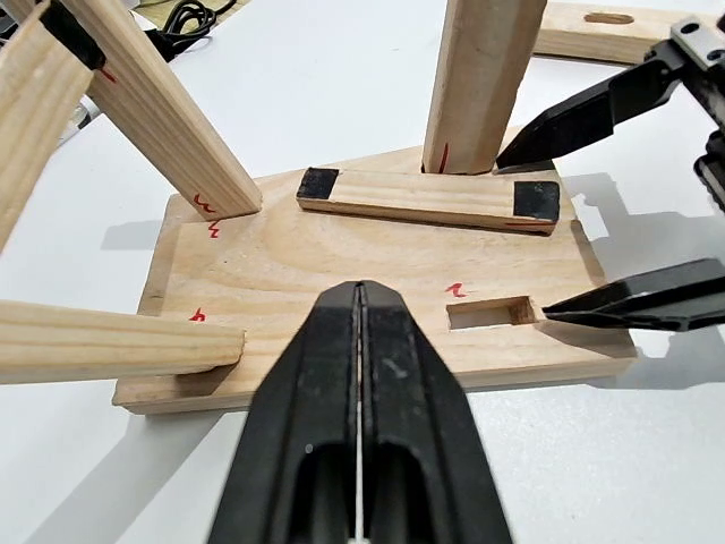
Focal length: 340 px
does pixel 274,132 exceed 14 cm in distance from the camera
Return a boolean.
True
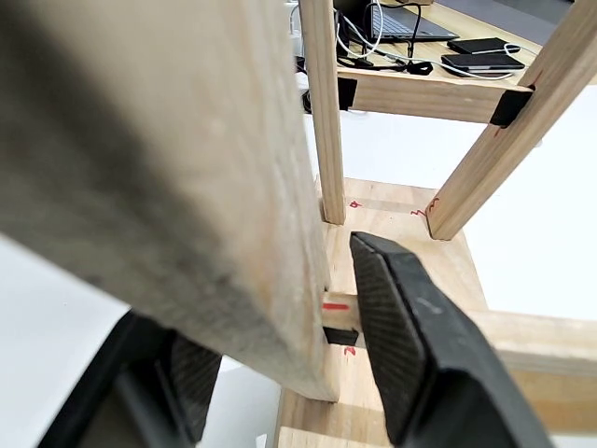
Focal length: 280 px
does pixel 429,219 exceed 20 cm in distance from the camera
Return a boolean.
True
